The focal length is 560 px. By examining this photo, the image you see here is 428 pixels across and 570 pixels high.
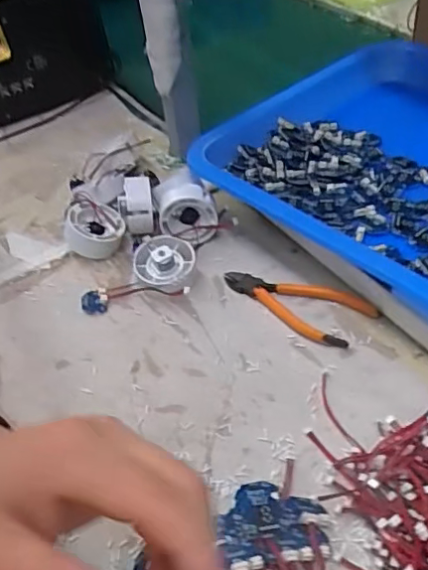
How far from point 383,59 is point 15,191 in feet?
1.48

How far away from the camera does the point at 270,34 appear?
1.07 m

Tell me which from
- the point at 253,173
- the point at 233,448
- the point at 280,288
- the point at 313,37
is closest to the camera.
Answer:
the point at 233,448

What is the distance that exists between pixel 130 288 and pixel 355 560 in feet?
0.97

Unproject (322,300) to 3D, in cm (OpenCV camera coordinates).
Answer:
(9.2, 1.3, 47.7)

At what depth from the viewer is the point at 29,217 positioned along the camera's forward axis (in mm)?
624

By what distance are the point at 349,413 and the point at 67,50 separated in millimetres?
665

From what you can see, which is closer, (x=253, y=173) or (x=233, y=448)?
(x=233, y=448)

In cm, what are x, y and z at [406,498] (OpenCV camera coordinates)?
(11.7, 13.0, 33.2)

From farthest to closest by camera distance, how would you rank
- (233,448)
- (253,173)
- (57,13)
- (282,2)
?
1. (282,2)
2. (57,13)
3. (253,173)
4. (233,448)

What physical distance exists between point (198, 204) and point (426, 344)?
242mm

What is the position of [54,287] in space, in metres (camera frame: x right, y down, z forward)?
(-0.150, 0.003, 0.533)

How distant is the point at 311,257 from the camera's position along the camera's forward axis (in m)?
0.52

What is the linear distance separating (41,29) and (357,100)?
43.6cm

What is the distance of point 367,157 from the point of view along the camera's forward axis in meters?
0.55

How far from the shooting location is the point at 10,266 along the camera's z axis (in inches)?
22.33

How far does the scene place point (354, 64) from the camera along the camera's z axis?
25.47 inches

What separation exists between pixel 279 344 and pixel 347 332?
2.16 inches

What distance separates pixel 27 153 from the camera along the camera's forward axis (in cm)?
75.2

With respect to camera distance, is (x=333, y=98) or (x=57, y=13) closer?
(x=333, y=98)

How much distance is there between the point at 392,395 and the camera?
0.40m

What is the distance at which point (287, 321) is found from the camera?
46.6cm

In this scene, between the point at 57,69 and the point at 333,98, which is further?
the point at 57,69
